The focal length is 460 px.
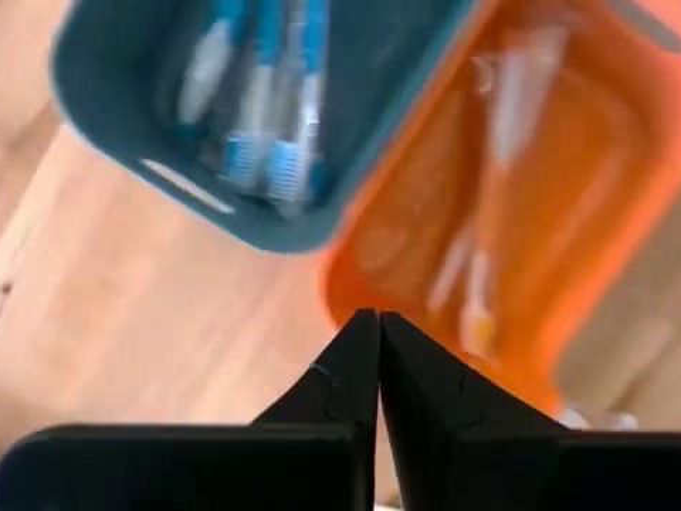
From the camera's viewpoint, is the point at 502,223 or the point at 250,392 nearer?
the point at 502,223

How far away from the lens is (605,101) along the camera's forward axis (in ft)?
0.876

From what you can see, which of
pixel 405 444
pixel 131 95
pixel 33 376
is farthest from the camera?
pixel 33 376

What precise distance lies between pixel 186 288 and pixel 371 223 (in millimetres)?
122

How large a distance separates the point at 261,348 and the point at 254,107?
0.148 metres

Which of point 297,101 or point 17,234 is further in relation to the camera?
point 17,234

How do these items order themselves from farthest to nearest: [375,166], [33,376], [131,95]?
[33,376] > [131,95] > [375,166]

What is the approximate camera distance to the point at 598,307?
0.984 feet

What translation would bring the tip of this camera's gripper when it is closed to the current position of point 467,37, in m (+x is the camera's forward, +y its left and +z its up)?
(0.085, -0.045, 0.112)

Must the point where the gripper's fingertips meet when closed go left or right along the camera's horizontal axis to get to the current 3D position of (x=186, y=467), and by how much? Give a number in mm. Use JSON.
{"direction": "left", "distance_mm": 21}

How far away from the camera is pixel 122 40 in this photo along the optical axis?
21.5 cm

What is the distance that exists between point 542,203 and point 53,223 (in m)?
0.296

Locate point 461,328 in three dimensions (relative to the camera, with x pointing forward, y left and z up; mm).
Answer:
(281, -74, -45)

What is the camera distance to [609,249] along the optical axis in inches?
10.24

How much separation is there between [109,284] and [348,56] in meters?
0.199

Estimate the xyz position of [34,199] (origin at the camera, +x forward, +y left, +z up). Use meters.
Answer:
(0.272, 0.184, 0.034)

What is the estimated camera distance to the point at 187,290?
28.7 cm

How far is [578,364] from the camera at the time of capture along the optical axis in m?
0.307

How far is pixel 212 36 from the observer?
0.768 ft

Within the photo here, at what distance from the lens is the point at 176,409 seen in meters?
0.301

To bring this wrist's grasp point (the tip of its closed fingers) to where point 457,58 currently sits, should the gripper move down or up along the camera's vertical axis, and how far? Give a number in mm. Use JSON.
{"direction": "up", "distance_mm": 104}

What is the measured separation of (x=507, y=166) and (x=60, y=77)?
0.217 m

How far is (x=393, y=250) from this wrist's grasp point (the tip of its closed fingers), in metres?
0.172

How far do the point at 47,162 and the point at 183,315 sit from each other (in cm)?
12.1

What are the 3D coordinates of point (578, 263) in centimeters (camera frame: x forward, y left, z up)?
(27.4, -14.1, -0.5)

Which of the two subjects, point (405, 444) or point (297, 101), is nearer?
point (405, 444)

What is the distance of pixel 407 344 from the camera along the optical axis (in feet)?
0.282
